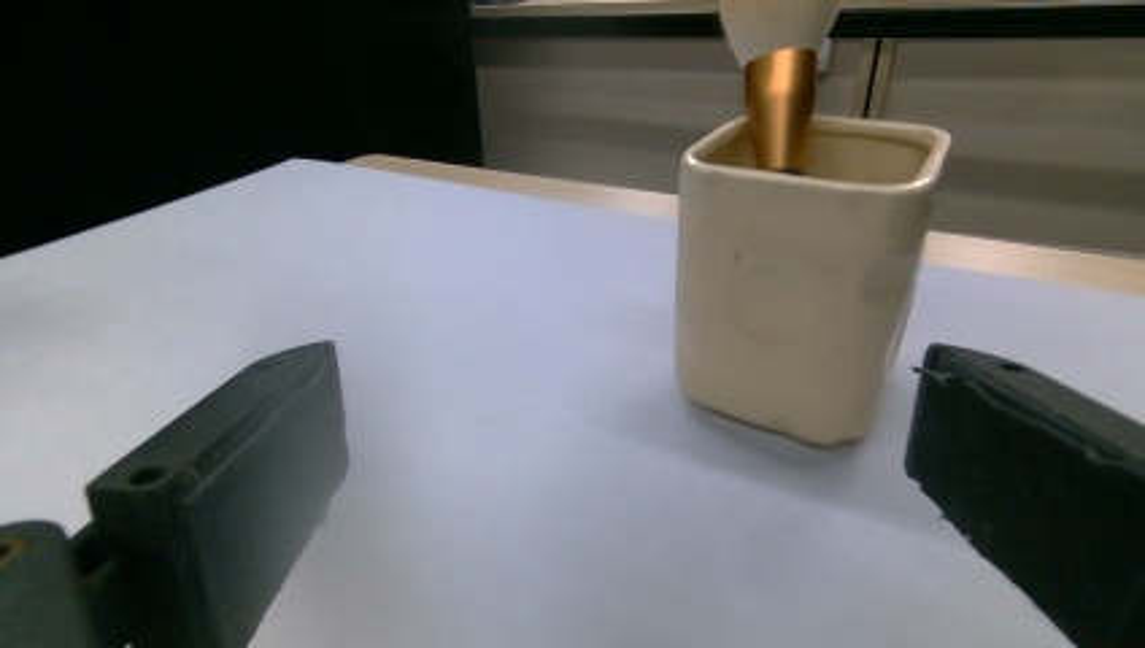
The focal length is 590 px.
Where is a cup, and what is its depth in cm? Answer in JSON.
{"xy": [800, 244], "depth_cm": 19.0}
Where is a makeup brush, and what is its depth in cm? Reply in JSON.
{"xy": [776, 31], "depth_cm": 22.1}
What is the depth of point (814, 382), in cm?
21.1
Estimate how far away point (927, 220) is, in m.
0.181
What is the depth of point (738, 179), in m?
0.191
